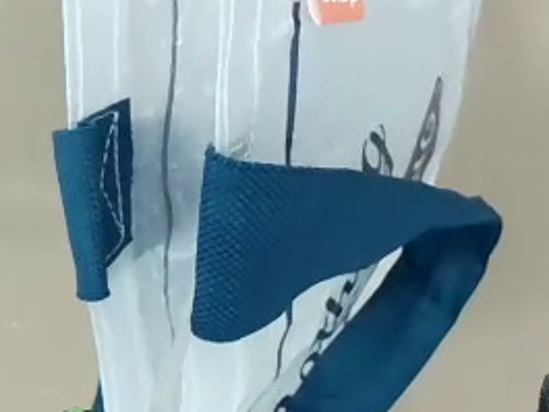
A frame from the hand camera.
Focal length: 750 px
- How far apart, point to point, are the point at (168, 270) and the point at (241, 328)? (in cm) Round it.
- 2 cm
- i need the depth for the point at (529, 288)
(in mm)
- 433 mm
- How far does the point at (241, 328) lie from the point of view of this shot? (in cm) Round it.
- 16 cm
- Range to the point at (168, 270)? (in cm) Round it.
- 16 cm
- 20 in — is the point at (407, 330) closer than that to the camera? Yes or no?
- yes
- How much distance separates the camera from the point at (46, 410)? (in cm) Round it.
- 53 cm
